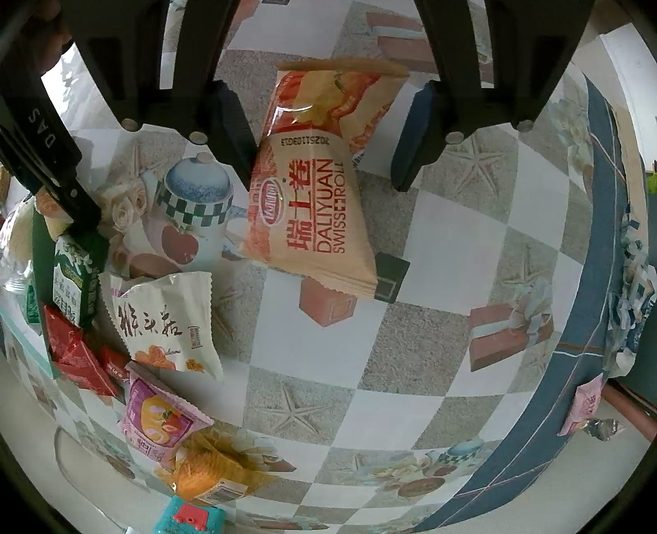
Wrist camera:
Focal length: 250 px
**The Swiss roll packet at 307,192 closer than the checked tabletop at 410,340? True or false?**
true

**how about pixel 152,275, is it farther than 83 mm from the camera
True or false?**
true

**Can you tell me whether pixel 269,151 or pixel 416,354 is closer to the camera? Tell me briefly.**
Pixel 269,151 and pixel 416,354 differ in depth, and the closer of them is pixel 269,151.

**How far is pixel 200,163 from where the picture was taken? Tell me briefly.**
Along the camera's viewing axis, pixel 200,163 is 120 mm out.

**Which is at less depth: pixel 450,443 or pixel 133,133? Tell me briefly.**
Of pixel 133,133 and pixel 450,443, the one nearer the lens is pixel 133,133.

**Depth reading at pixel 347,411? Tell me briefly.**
From the viewpoint of this photo, pixel 347,411 is 141 mm away.

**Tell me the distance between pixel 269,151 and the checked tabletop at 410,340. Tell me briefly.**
Pixel 269,151 and the checked tabletop at 410,340 sit about 123 mm from each other.

